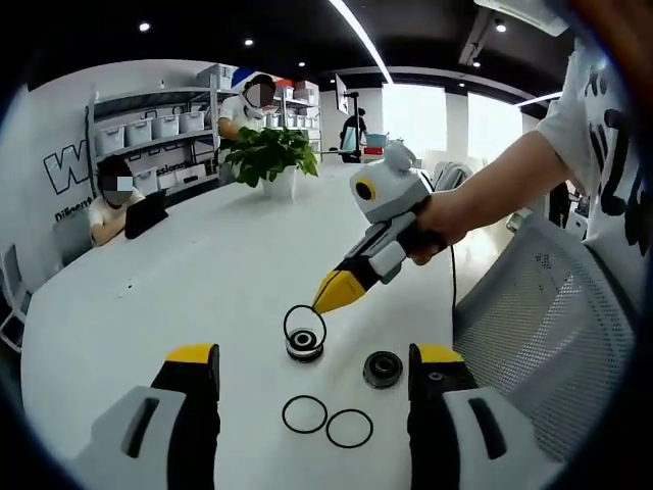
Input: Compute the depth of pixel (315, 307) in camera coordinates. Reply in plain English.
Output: In this image, the depth of pixel (315, 307) is roughly 0.6 feet.
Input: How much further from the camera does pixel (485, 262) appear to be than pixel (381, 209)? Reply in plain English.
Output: How much farther pixel (485, 262) is than pixel (381, 209) from the camera: 4.9 feet.
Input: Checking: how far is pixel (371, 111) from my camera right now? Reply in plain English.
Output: Relative to the camera, pixel (371, 111) sits at a depth of 15.0 feet.
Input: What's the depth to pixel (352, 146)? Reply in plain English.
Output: The distance from the camera to pixel (352, 146) is 6.4 feet.
